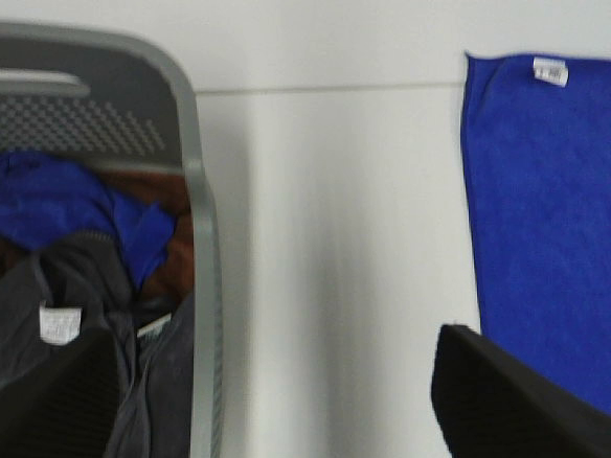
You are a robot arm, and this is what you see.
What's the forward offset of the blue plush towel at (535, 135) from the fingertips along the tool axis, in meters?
0.335
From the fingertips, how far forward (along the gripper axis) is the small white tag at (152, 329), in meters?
0.204
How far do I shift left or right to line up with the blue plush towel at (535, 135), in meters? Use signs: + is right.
+0.225
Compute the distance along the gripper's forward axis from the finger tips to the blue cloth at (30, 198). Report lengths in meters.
0.239
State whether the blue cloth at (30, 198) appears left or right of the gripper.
left
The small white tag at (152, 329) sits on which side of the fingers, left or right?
left
